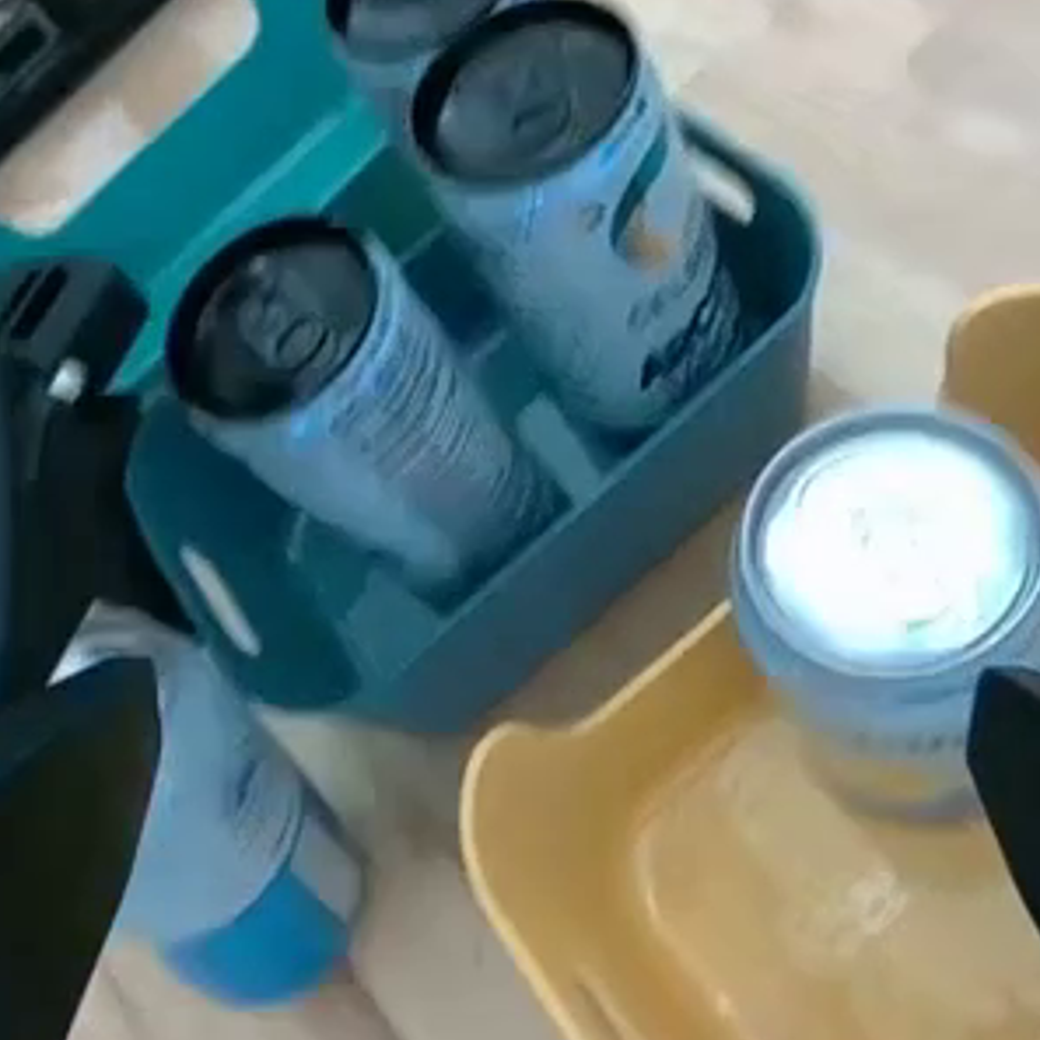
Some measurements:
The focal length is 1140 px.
[request] Is the silver soda can at (905, 551) supposed to come closer to the camera or go farther from the camera to get to the teal tray at (330, 639)?
[reply] farther
[request] In this wrist-camera image, is the teal tray at (330, 639) closer to the camera than the silver-and-blue soda can at (548, 138) or farther from it?
[reply] farther
[request] For reaching the silver-and-blue soda can at (548, 138), does the teal tray at (330, 639) go up or down in the picture?
[reply] up
[request] Can you tell me if the yellow tray at (782, 954) is right or left of the teal tray at (330, 639) in this shot?
[reply] right
[request] Is the measured width of the silver-and-blue soda can at (548, 138) above 5 inches?
[reply] no
[request] To end up at the teal tray at (330, 639), should the silver-and-blue soda can at (548, 138) be nudged left or right?
[reply] left
[request] in this photo, which way does the teal tray at (330, 639) have to slide to end up at the silver soda can at (905, 551): right or left?
[reply] right
